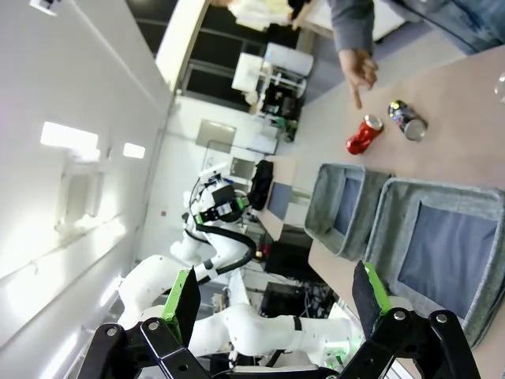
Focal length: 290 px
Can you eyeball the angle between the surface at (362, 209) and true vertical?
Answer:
Approximately 3 deg
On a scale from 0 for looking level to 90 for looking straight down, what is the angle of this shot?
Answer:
Approximately 8 deg
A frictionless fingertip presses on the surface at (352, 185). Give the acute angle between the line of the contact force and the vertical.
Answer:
Approximately 4 deg
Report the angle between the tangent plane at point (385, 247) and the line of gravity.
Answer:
Approximately 3 deg
